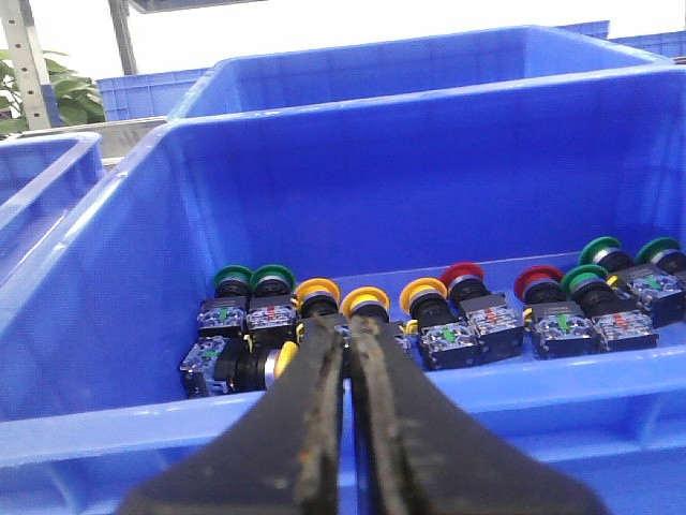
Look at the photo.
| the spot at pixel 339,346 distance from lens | 11.0 cm |
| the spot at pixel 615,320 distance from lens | 35.9 cm |
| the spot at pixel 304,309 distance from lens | 40.6 cm |
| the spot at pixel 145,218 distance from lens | 33.5 cm |
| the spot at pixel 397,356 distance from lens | 9.8 cm |
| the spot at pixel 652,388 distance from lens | 13.8 cm |
